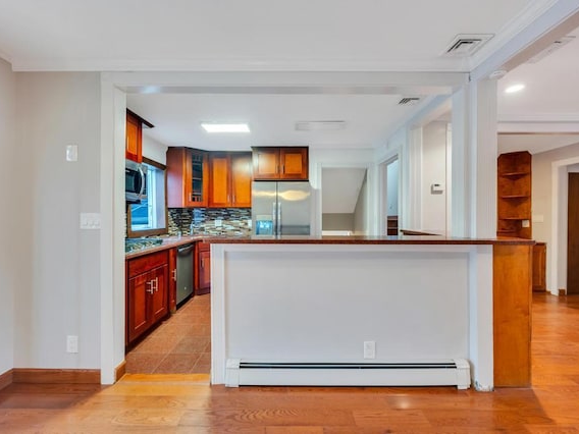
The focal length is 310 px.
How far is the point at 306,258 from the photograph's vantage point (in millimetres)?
2164

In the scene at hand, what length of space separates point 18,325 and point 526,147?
20.3 ft

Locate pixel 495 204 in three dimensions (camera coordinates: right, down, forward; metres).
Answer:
(1.41, -0.09, 2.14)

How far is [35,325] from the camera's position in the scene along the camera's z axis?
2169 mm

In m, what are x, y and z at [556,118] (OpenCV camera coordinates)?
(2.83, -1.04, 3.32)

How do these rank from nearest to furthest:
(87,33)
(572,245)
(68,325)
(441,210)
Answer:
(87,33)
(68,325)
(441,210)
(572,245)

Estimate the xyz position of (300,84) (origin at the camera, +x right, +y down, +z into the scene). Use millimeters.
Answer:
(75, -925, 2187)

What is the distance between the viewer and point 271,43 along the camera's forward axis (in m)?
1.94

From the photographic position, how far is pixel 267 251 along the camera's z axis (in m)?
2.14

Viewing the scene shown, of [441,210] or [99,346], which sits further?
[441,210]

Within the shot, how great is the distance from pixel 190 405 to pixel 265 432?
20.7 inches

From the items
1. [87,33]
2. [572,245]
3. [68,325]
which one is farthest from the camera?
[572,245]

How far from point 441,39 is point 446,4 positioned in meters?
0.34

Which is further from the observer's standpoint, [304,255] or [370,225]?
[370,225]

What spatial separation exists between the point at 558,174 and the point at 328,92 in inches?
177

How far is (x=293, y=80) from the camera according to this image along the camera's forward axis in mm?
2180

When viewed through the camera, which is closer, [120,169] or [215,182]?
[120,169]

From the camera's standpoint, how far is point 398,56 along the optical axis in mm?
2114

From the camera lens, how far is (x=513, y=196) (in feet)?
16.1

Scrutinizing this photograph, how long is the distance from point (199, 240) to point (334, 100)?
9.24 ft

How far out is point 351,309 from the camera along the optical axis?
2.17m

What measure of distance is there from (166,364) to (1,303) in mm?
1181

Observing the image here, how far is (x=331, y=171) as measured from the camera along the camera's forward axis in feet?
18.4
